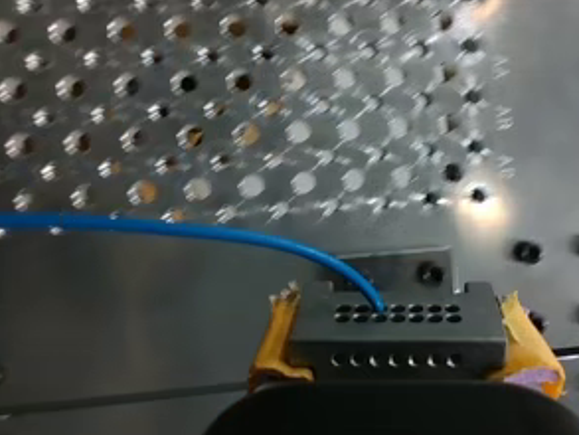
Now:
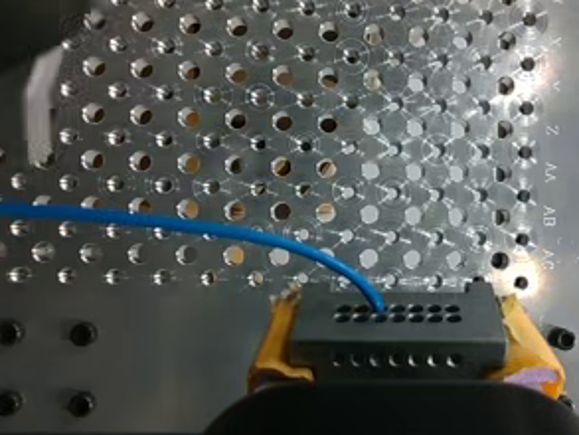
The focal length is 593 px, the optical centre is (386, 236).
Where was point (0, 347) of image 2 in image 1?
out of view
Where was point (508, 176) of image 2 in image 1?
[453, 76]
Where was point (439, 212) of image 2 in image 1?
[378, 123]
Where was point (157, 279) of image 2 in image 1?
[56, 230]
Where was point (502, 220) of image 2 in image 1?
[451, 127]
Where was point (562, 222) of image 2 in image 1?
[517, 124]
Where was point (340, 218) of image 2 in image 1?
[265, 139]
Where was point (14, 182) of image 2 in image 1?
out of view
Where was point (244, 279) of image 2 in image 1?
[160, 221]
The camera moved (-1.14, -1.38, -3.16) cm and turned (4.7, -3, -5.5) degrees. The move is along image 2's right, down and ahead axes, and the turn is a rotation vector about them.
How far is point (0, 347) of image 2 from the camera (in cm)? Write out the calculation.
Same point in image 1: out of view, so can't triangulate
Depth by eye ≈ 25.5 cm
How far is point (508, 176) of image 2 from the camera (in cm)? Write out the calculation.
Same point in image 1: (453, 76)
Lens distortion: small
Corrected for the turn = (453, 76) rotated by (-4.7, 3, 5.5) degrees = (496, 135)
Disparity in y = 135 − 176 = -41 px
Pixels from centre = 135 − 236 = -101 px
Depth = (focal length × move down − pixels from centre × move ahead) / disparity = (593 × (-1.38) − (-101) × (-3.16)) / (-41) = (-818.34 − 319.16) / (-41) = -1137.5 / (-41) = 27.7 cm
